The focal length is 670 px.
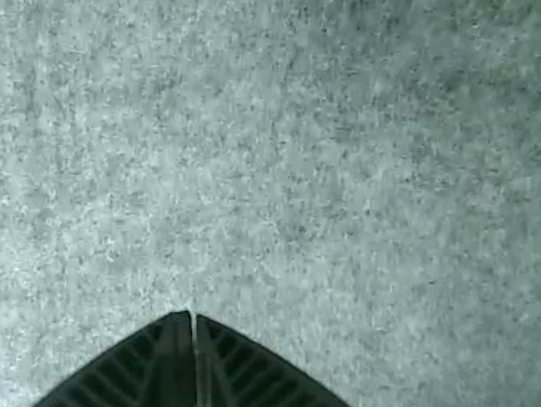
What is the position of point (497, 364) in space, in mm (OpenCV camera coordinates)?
(75, 53, 224)

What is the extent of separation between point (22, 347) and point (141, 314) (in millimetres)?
42

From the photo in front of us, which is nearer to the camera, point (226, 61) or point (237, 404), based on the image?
point (237, 404)

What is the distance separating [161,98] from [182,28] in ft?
0.070

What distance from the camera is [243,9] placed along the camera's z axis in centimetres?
19.6

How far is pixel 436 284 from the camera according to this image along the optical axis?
218mm

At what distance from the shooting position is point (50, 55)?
0.198 m

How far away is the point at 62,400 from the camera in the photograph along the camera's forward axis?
0.333 feet

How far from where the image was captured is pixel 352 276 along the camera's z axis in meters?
0.216

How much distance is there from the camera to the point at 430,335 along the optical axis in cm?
22.1

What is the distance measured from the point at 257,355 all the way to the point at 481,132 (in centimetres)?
12.0

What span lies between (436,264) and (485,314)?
0.024 metres

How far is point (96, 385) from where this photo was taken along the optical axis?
0.106 meters

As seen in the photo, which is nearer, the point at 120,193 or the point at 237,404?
the point at 237,404

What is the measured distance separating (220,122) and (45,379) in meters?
0.107

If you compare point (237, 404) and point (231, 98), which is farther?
point (231, 98)

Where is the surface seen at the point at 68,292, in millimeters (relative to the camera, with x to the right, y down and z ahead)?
(-66, 29, 215)

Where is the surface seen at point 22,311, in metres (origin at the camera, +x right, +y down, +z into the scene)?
(-0.082, 0.036, 0.217)

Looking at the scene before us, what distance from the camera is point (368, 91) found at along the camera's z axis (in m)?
0.202

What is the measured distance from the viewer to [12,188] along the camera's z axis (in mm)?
207

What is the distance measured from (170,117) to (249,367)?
0.107m
